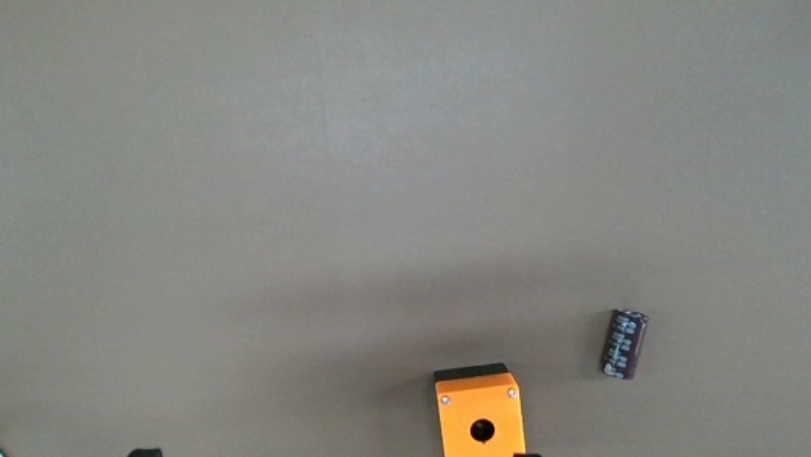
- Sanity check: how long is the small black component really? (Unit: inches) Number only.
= 2.5
